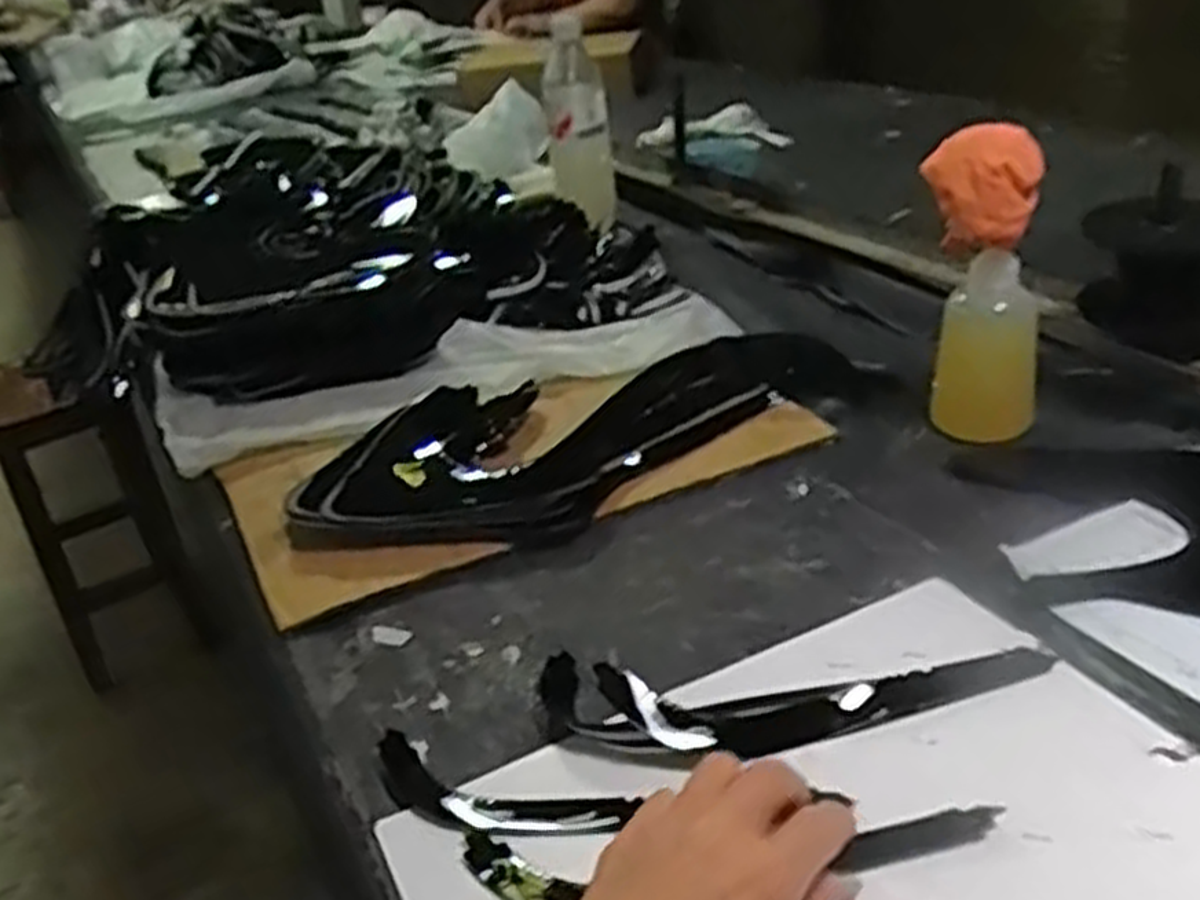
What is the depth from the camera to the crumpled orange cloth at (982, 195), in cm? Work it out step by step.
Edges: (982, 122), (982, 249)
True size across the line of sight ≈ 7.8 cm
Apparent size = 249 − 122 = 127 px
Focal length ≈ 1090 px
Distance = focal length × true size ÷ apparent size = 1090 × 7.8 ÷ 127 = 66.9 cm
